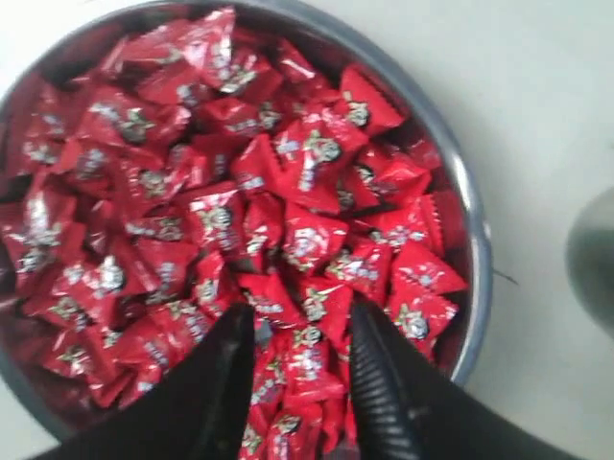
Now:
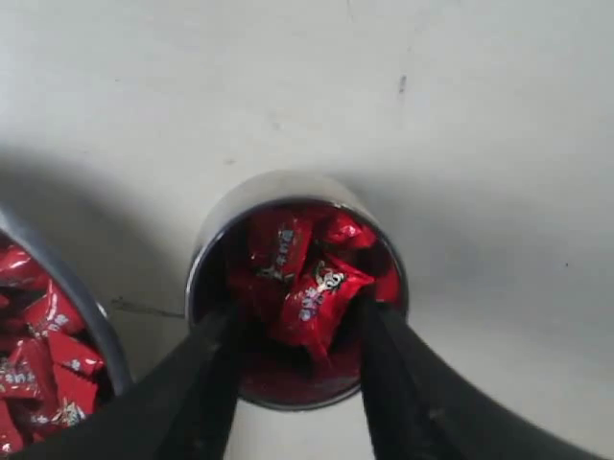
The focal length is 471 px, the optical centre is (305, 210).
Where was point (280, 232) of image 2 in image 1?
out of view
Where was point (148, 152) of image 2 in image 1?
[538, 111]
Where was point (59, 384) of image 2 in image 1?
[399, 292]
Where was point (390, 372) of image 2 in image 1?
on the gripper
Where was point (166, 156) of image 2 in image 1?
[553, 120]
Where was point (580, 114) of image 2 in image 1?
out of view
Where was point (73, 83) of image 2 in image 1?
[500, 27]
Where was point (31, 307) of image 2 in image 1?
[382, 215]
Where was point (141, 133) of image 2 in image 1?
[540, 91]
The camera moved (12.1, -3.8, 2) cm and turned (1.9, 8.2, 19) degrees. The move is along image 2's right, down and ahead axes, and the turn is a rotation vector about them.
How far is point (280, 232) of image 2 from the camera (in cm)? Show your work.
Match in image 1: out of view, so can't triangulate
Estimated depth ~ 16.9 cm
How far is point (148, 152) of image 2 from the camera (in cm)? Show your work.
Match in image 1: (538, 111)
Lens distortion: small
With the camera's turn undone = (538, 111) rotated by (-1.9, -8.2, -19) degrees = (420, 76)
Disparity in x = 420 - 148 = 272 px
Pixels from centre = 420 - 305 = 115 px
Depth = (focal length * move right - pixels from centre * move ahead) / disparity = (471 * 12.1 - 115 * 2) / 272 = (5699.1 - 230) / 272 = 5469.1 / 272 = 20.1 cm
